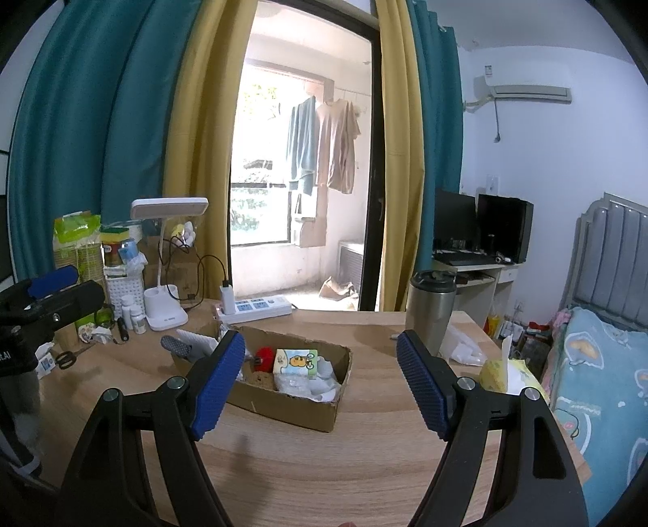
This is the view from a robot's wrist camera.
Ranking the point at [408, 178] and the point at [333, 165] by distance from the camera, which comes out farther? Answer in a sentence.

Of the point at [408, 178] and the point at [333, 165], the one sitting further away is the point at [333, 165].

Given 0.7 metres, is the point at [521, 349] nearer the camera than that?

No.

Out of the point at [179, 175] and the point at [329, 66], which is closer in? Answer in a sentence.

Of the two, the point at [179, 175] and the point at [329, 66], the one nearest the camera is the point at [179, 175].

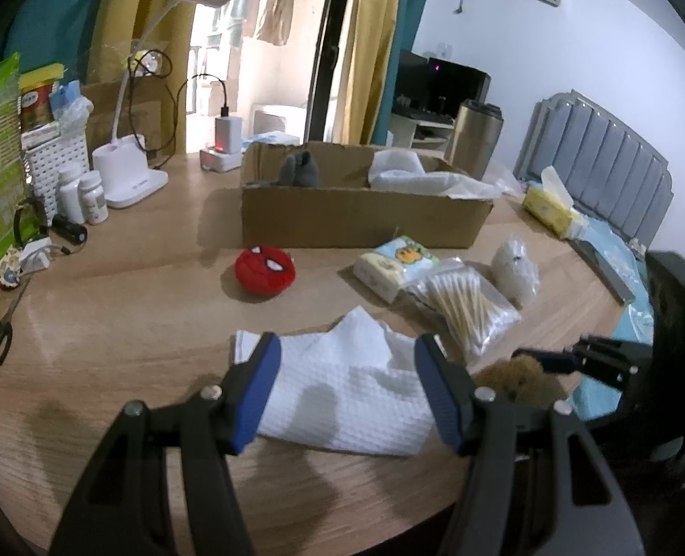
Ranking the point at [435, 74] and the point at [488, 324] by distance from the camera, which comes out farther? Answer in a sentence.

Of the point at [435, 74] and the point at [488, 324], the one sitting further away is the point at [435, 74].

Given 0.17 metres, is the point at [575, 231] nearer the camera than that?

No.

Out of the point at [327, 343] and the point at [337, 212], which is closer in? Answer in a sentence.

Of the two, the point at [327, 343] and the point at [337, 212], the one nearest the camera is the point at [327, 343].

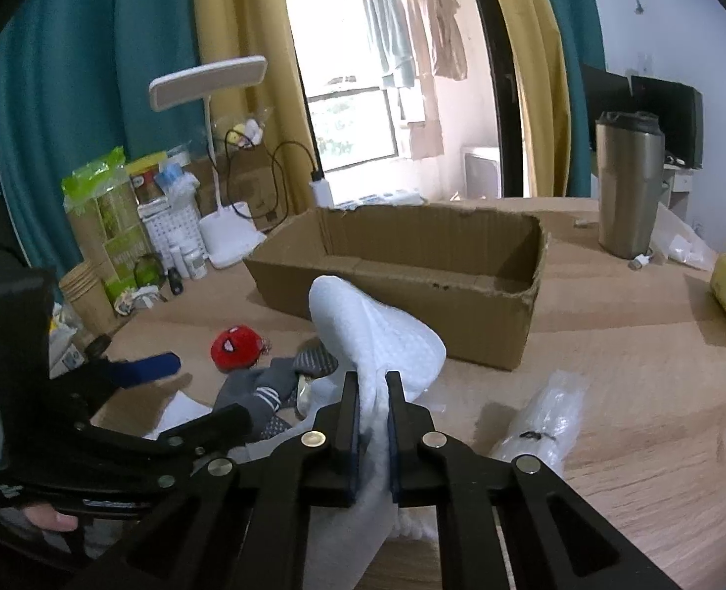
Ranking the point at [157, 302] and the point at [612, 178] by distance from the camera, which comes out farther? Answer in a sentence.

Of the point at [157, 302] and the point at [612, 178], the one sitting further away is the point at [157, 302].

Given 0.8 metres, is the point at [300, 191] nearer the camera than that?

Yes.

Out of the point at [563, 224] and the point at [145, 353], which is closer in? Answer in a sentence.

Of the two, the point at [563, 224] and the point at [145, 353], the one nearest the camera is the point at [145, 353].

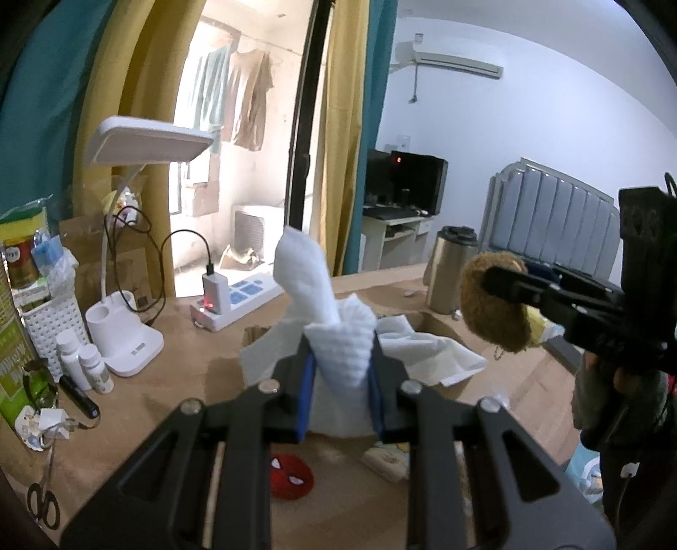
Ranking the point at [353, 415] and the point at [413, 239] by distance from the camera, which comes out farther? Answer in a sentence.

Of the point at [353, 415] and the point at [413, 239], the one sitting further away is the point at [413, 239].

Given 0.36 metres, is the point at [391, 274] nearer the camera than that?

No.

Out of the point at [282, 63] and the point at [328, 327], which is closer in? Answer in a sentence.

Of the two, the point at [282, 63] and the point at [328, 327], the one nearest the camera is the point at [328, 327].

